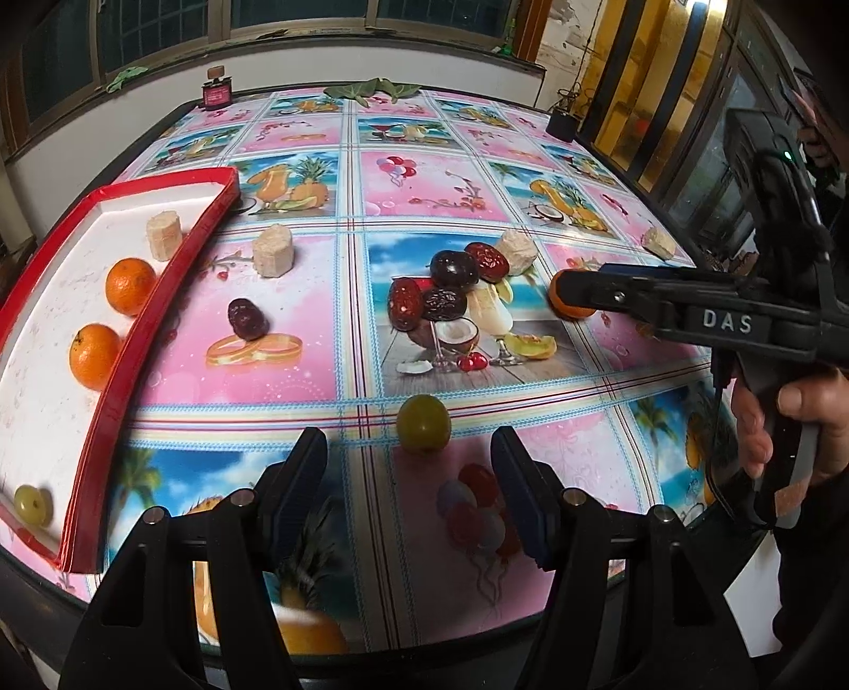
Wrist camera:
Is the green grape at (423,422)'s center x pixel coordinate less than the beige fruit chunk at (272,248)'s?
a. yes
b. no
b.
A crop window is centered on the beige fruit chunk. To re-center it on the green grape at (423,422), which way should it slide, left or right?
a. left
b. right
b.
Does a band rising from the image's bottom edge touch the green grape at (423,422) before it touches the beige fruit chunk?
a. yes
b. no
a.
